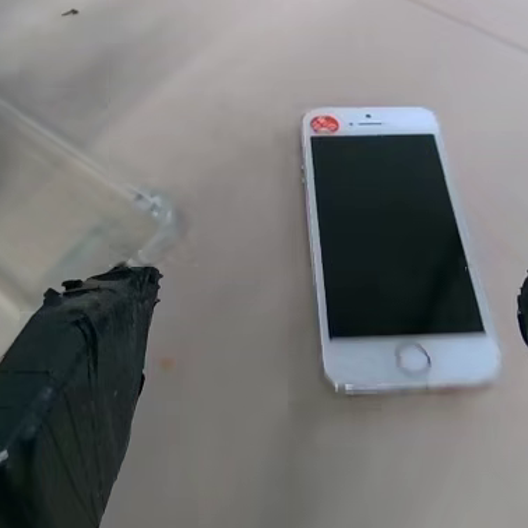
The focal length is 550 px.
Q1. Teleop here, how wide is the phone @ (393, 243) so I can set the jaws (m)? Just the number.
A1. 0.055

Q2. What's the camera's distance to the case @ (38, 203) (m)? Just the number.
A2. 0.204

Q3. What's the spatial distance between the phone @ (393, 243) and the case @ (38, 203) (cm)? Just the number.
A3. 13.0

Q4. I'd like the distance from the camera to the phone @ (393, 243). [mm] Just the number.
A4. 191

